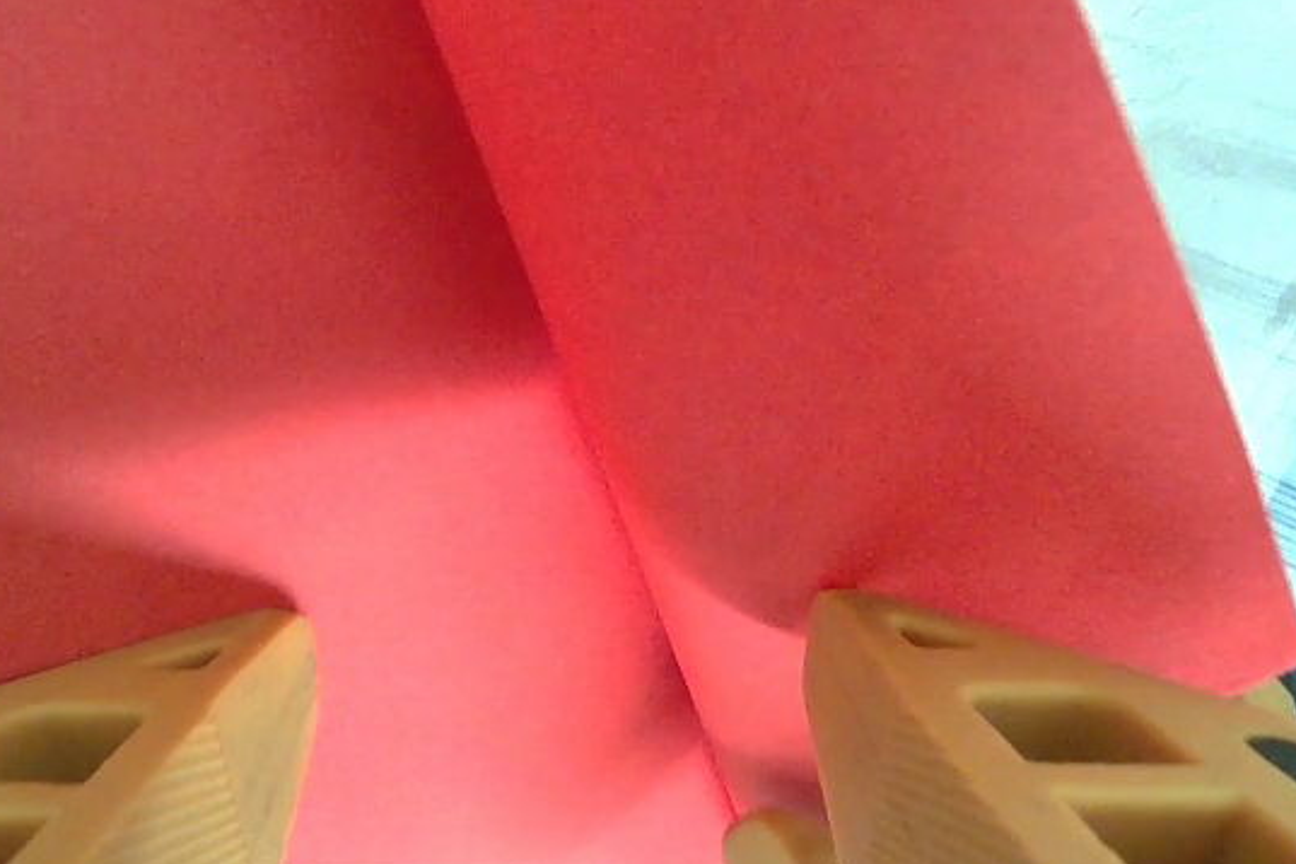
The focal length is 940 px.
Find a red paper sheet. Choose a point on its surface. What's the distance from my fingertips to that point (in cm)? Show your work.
Where the fingertips would meet: at (546, 636), depth ≈ 9.4 cm
Red paper sheet: at (754, 15), depth ≈ 6.8 cm
Ahead = object depth - fingertip depth = 6.8 - 9.4 = -2.6 cm
Right of the fingertips ≈ 1.5 cm
Down from the fingertips ≈ -5.4 cm
Total distance = √(ahead² + right² + down²) = √((-2.6)² + 1.5² + (-5.4)²) = 6.2 cm
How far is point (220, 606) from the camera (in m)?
0.083
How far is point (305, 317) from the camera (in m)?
0.078
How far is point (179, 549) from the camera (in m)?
0.078
